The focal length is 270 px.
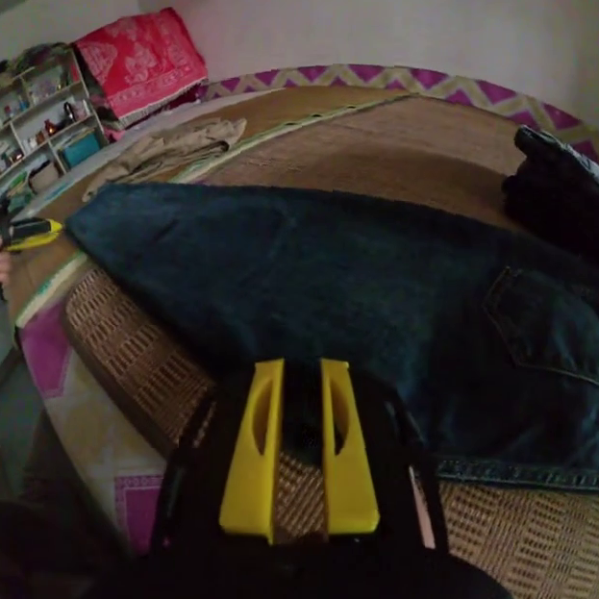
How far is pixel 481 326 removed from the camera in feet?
0.817

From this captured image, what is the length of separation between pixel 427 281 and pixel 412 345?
89 millimetres

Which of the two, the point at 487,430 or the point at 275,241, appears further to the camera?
the point at 275,241

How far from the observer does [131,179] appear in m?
0.727

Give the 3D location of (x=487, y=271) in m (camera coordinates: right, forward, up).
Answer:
(0.231, 0.297, 0.045)

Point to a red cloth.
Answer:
(138,62)

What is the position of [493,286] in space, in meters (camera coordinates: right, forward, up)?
(0.229, 0.282, 0.027)

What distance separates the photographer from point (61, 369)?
1.065 ft

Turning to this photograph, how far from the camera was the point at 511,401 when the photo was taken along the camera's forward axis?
0.193 meters

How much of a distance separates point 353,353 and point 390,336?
4.1 cm

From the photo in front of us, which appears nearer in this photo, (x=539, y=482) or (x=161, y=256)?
(x=539, y=482)

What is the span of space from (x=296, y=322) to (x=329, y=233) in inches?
5.71

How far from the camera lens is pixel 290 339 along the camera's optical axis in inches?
10.49

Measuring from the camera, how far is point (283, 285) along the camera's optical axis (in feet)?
1.036

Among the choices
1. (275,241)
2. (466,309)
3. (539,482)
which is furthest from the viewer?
(275,241)

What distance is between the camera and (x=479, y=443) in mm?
180

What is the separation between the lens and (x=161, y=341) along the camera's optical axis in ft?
1.037

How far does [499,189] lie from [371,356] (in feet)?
1.747
